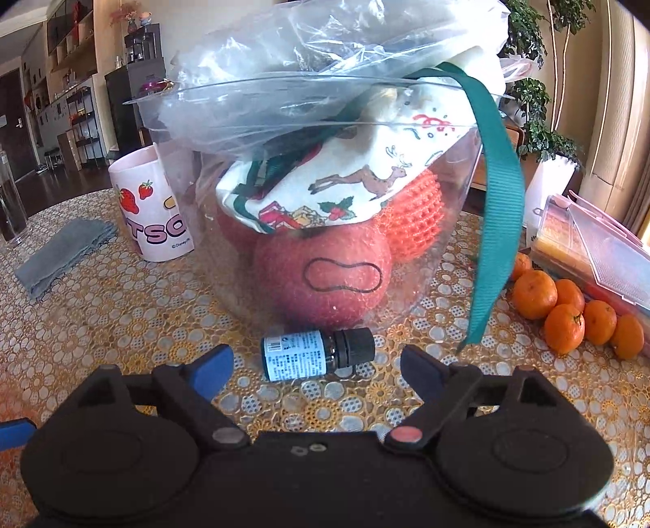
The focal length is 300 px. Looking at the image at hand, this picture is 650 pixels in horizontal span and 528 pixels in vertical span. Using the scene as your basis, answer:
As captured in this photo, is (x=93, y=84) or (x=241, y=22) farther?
(x=93, y=84)

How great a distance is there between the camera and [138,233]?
0.754 ft

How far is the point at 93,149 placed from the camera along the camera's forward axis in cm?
221.1

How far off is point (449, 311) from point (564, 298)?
0.304ft

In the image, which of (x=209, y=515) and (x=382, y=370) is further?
(x=382, y=370)

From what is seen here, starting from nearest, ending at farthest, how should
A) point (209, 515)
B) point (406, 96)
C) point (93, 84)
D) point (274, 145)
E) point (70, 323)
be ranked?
point (209, 515), point (406, 96), point (274, 145), point (70, 323), point (93, 84)

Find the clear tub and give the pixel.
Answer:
(321, 195)

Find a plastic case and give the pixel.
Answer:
[593, 248]

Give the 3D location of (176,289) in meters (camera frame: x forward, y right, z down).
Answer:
(0.222, -0.113, 0.009)

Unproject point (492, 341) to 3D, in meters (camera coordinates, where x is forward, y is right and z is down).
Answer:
(0.175, 0.116, 0.043)

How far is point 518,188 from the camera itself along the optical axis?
73 millimetres

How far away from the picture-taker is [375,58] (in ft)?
0.385

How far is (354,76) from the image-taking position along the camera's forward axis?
0.118 meters

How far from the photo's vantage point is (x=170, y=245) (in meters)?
0.244

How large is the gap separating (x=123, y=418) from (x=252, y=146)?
0.461 feet

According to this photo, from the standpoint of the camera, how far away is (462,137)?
0.387 ft

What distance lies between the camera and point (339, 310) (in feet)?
0.521

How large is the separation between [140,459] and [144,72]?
2.654 metres

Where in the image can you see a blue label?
(315,354)

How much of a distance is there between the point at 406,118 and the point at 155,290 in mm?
216
